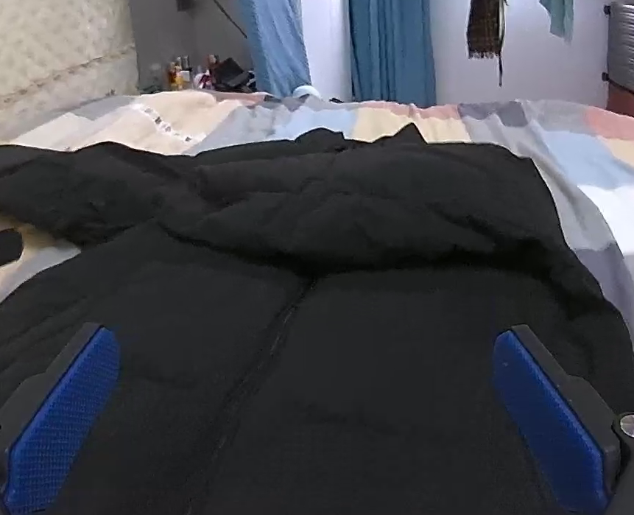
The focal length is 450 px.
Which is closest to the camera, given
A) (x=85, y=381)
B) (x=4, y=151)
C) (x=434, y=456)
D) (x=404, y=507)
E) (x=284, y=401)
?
(x=85, y=381)

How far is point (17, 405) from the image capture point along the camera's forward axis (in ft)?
0.245

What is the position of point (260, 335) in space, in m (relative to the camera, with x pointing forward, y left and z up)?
(0.336, 0.042, -0.059)

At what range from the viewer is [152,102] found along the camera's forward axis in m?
0.856

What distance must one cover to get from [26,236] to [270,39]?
2.888 ft

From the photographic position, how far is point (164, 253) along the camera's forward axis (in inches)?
17.53

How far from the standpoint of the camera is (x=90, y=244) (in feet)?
1.662

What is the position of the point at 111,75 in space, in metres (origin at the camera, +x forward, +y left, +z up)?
(1.085, 0.571, 0.490)

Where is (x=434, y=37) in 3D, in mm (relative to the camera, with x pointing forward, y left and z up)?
(1986, -590, 1062)

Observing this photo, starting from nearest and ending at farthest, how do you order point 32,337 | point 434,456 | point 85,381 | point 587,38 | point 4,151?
point 85,381
point 434,456
point 32,337
point 4,151
point 587,38

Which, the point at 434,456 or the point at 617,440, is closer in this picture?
the point at 617,440

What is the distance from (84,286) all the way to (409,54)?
6.515 ft

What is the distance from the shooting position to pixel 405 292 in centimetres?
37.6

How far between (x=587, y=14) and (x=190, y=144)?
202.8 cm

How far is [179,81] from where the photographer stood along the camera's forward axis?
1.277m

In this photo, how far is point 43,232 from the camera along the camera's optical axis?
1.778 feet

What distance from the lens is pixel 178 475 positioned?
225 mm

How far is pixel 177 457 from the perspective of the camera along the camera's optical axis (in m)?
0.234

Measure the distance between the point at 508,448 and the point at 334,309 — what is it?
0.578 ft

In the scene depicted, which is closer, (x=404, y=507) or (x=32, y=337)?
(x=404, y=507)

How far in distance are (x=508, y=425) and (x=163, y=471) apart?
209 millimetres

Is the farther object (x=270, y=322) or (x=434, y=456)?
(x=270, y=322)

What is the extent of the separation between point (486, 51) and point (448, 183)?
1.154 m
